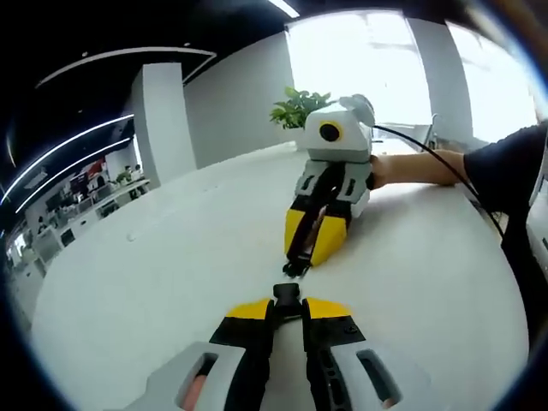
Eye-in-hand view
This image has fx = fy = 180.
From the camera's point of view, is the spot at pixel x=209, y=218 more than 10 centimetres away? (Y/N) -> Y
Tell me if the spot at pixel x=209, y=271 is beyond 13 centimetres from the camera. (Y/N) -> Y
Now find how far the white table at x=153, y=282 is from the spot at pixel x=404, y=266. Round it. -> around 26 centimetres
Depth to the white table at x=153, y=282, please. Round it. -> around 16 centimetres
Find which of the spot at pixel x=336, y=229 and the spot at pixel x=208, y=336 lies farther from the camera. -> the spot at pixel x=336, y=229
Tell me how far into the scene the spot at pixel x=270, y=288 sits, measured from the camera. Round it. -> around 14 centimetres
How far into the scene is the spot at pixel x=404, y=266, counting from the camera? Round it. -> around 13 centimetres
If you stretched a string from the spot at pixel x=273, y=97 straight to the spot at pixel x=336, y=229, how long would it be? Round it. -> around 262 centimetres
